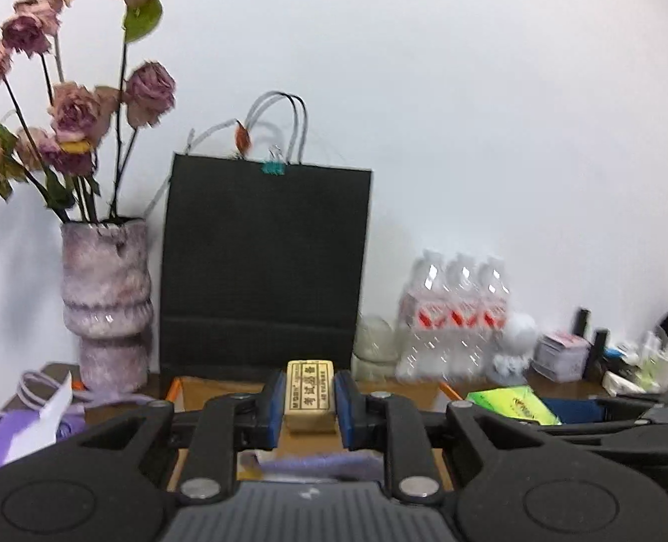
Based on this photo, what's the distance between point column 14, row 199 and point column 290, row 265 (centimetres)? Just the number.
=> 50.0
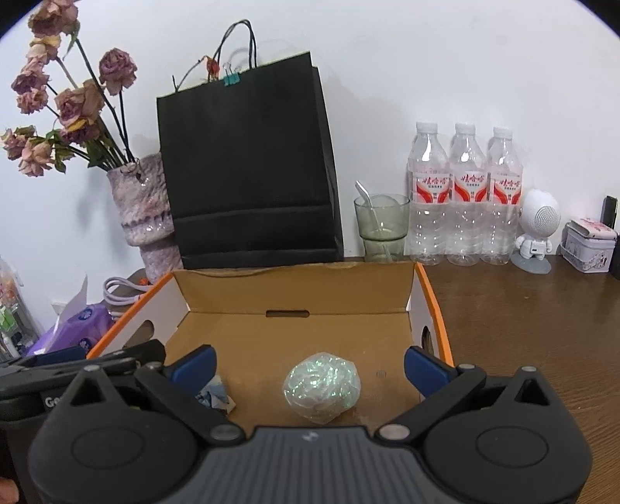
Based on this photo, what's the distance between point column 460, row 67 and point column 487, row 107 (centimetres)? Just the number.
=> 7.9
